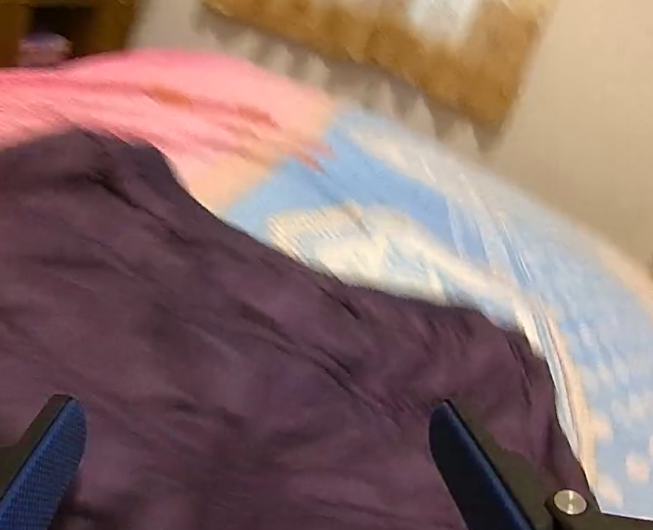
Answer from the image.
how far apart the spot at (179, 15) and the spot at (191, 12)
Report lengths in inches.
It comes to 2.5 inches.
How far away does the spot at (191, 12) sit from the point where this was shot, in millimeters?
Maybe 1957 millimeters.
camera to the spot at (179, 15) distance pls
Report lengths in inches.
Estimated at 77.4 inches.
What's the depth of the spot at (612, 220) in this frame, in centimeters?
Estimated at 195.5 centimeters.
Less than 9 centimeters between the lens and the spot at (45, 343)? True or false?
False.
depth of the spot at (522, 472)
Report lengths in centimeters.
7.9 centimeters, roughly.
